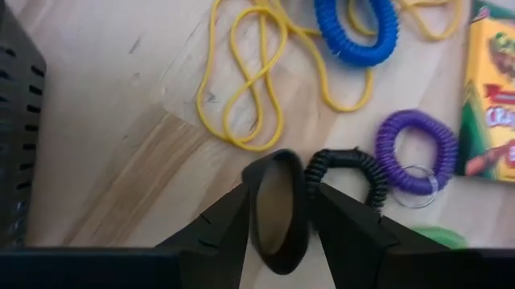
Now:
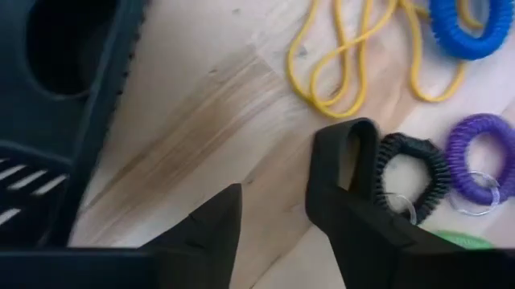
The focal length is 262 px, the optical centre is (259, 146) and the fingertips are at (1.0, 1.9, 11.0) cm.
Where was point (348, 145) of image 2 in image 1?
[279, 175]
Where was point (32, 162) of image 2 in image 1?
out of view
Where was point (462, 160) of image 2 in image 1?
[393, 158]
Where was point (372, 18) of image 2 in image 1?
[271, 48]
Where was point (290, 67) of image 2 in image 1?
[201, 115]
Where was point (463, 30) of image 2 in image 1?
[355, 43]
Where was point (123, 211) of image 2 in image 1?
out of view
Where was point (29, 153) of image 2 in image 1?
out of view
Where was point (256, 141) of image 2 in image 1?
[187, 192]
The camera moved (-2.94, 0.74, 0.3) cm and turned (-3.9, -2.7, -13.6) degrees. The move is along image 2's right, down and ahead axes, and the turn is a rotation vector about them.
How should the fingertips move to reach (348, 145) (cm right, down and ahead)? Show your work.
In image 1: (279, 175)
Lens distortion: small
Without the rotation = (279, 175) rotated by (3.9, 2.7, 13.6) degrees = (286, 163)
Parallax in x = 286 - 348 = -62 px
Pixels from centre = 286 - 259 = 27 px
Depth = (focal length * move right - pixels from centre * move ahead) / parallax = (262 * (-2.94) - 27 * 0.3) / (-62) = (-770.28 - 8.1) / (-62) = -778.38 / (-62) = 12.6 cm
Right of the camera = (x - centre x) * depth / focal length = (348 - 259) * 12.6 / 262 = 4.3 cm
Down from the camera = (y - centre y) * depth / focal length = (145 - 146) * 12.6 / 262 = 0.0 cm
Offset = (right, down, depth) - fingertips = (4.3, 0.0, 12.6) - (1.0, 1.9, 11.0) = (3.3, -1.9, 1.6) cm
Between the fingers? no
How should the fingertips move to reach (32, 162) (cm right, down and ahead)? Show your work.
In image 1: out of view, so can't triangulate
Depth by eye ≈ 9.5 cm
Right of the camera ≈ -8.4 cm
Down from the camera ≈ 0.6 cm
Offset = (right, down, depth) - fingertips = (-8.4, 0.6, 9.5) - (1.0, 1.9, 11.0) = (-9.4, -1.3, -1.5) cm
Between the fingers? no
